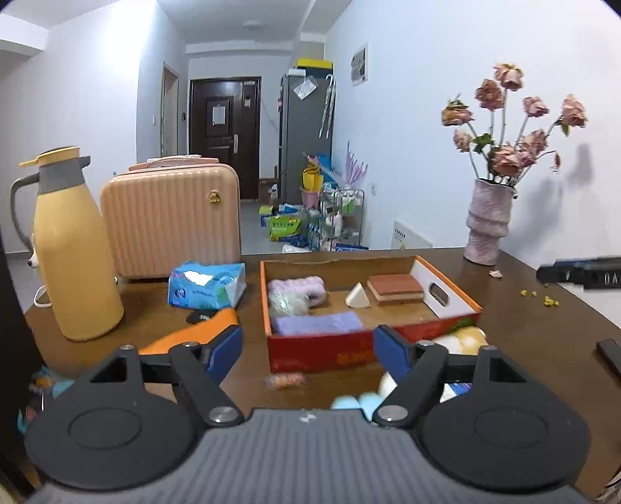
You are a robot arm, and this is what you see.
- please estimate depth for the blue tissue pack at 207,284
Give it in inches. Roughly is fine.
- I'd estimate 19 in.
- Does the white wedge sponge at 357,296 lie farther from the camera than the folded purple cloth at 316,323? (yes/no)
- yes
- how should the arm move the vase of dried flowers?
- grip the vase gently, keep upright
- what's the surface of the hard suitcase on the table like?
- It has raised vertical ridges running down its shell.
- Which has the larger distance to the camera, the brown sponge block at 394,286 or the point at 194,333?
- That's the brown sponge block.
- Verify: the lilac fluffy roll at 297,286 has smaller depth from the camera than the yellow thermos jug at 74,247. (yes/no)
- no
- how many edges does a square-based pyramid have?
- eight
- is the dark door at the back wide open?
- no, it's shut
